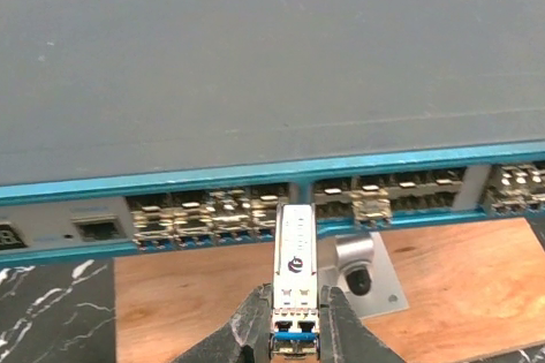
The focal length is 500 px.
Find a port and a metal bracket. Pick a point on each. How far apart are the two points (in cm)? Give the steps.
Port: pixel (96, 228), depth ≈ 18.4 cm
Metal bracket: pixel (347, 251), depth ≈ 43.9 cm
Gap in the image plane ≈ 10.7 cm
Depth gap = 43.9 − 18.4 = 25.5 cm
Total distance = √(gap in the image plane² + depth gap²) = √(10.7² + 25.5²) = 27.7 cm
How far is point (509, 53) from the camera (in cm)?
21.0
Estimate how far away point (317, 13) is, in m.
0.225
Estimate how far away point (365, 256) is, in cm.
44.5
